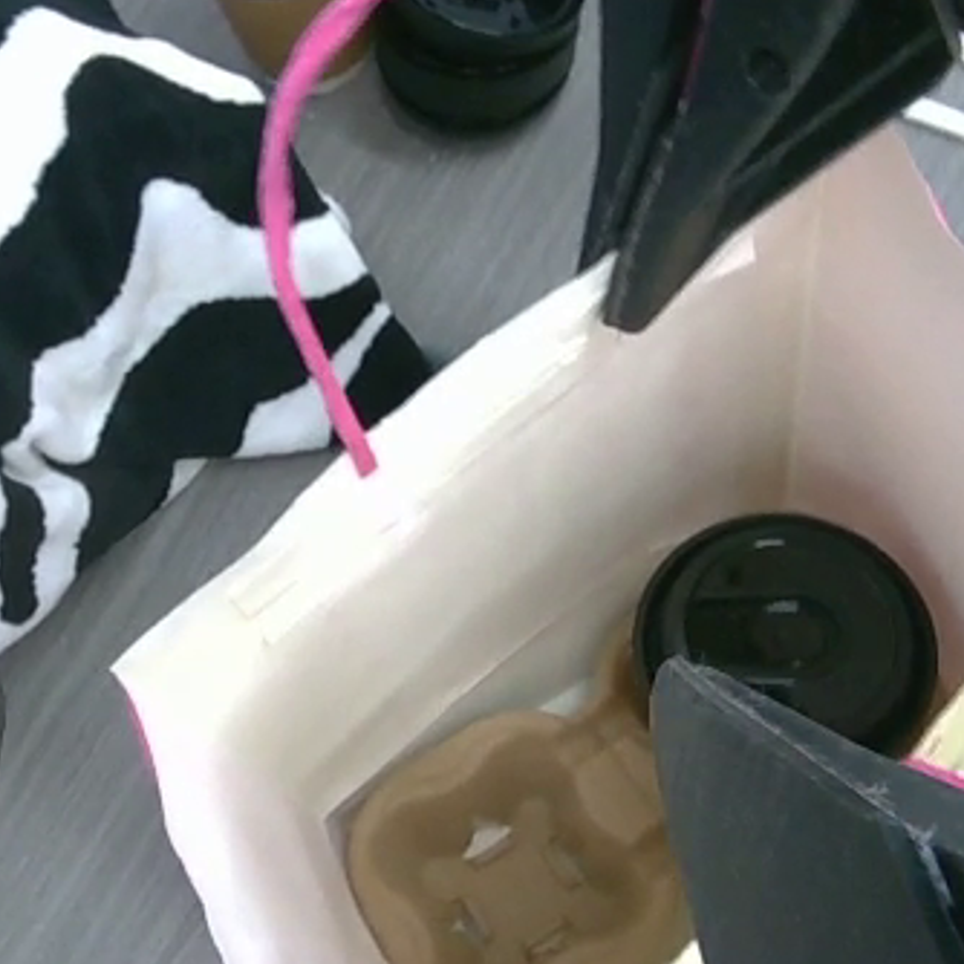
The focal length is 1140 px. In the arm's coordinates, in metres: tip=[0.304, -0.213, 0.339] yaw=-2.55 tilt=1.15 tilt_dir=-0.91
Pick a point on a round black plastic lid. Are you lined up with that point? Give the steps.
Round black plastic lid: at (786, 604)
Where the gripper would land if lowered vertically: (451, 790)
Gap right in the picture ≈ 0.106 m
Gap up in the picture ≈ 0.049 m
Picture right, in the arm's axes = (cos(yaw), sin(yaw)) = (cos(-2.55), sin(-2.55)) = (-0.830, -0.558)
Picture up, in the arm's axes = (-sin(yaw), cos(yaw)) = (0.558, -0.830)
Move = gap right · picture right + gap up · picture up = 0.106 · (-0.830, -0.558) + 0.049 · (0.558, -0.830) = (-0.061, -0.100) m
Goal = tip + move = (0.304, -0.213) + (-0.061, -0.100) = (0.243, -0.313) m
Distance to move = √((-0.061)² + (-0.100)²) = 0.117 m
Lined up (within 0.02 m)? 0.117 ≥ 0.02, so no
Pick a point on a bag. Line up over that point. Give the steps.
Bag: at (844, 373)
Where the gripper would land if lowered vertically: (451, 790)
Gap right in the picture ≈ 0.118 m
Gap up in the picture ≈ 0.104 m
Picture right, in the arm's axes = (cos(yaw), sin(yaw)) = (cos(-2.55), sin(-2.55)) = (-0.830, -0.558)
Picture up, in the arm's axes = (-sin(yaw), cos(yaw)) = (0.558, -0.830)
Move = gap right · picture right + gap up · picture up = 0.118 · (-0.830, -0.558) + 0.104 · (0.558, -0.830) = (-0.040, -0.152) m
Goal = tip + move = (0.304, -0.213) + (-0.040, -0.152) = (0.264, -0.365) m
Distance to move = √((-0.040)² + (-0.152)²) = 0.157 m
Already lined up (within 0.02 m)? 0.157 ≥ 0.02, so no
